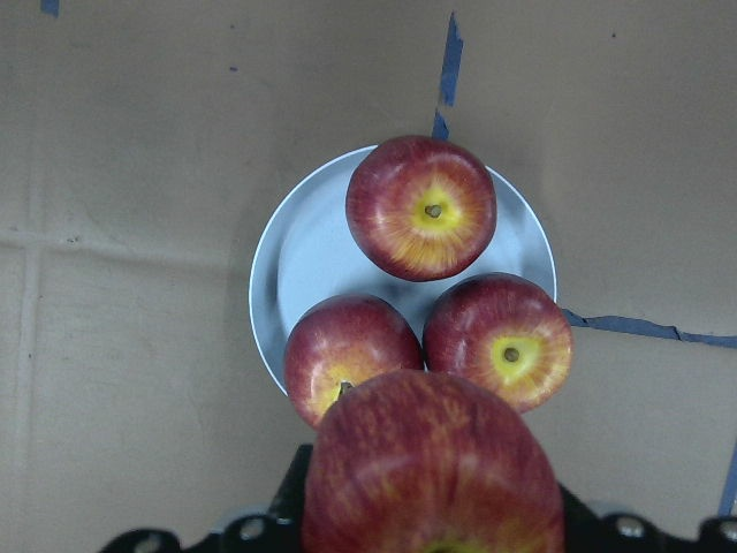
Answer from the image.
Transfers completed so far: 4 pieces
Input: Which one's further back, the plate at pixel [305, 259] or the point at [361, 167]?
Output: The plate at pixel [305, 259].
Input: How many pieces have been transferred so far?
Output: So far, 4 pieces have been transferred.
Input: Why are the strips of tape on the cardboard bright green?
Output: The strips of tape are actually blue, not green.
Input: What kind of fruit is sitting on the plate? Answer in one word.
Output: Apples
Input: Which is closer: the point at [417, 182], the point at [89, 194]?
Output: The point at [417, 182].
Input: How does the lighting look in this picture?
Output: Rather dim and muted
